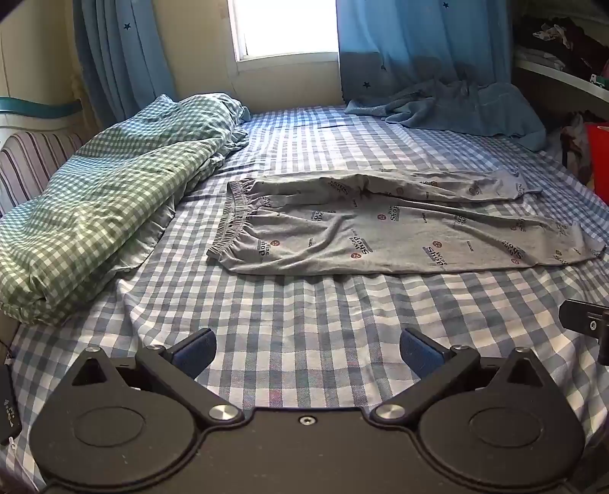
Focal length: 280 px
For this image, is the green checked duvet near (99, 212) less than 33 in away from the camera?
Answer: yes
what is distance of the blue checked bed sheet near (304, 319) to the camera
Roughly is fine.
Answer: 15 in
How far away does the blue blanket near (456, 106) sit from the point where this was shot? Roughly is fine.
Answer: 40 in
